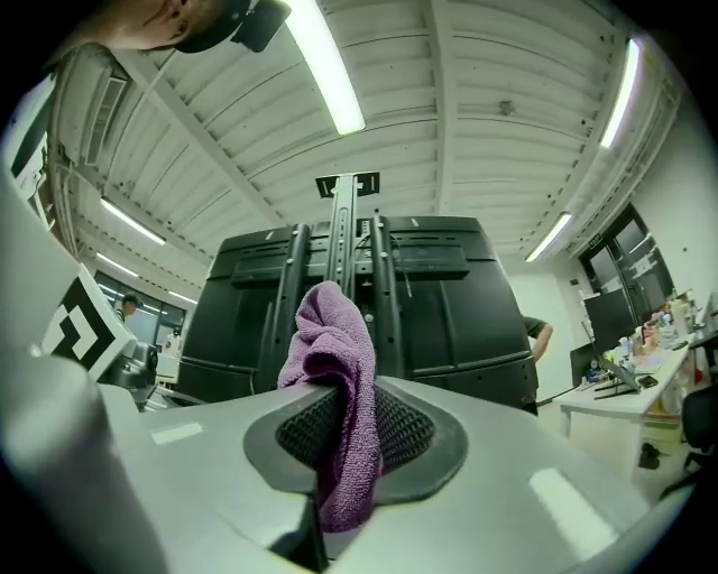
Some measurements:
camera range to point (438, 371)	366 millimetres
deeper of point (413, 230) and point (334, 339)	point (413, 230)
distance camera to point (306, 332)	119 millimetres
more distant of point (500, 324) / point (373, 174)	point (373, 174)
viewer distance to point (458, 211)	1973 millimetres
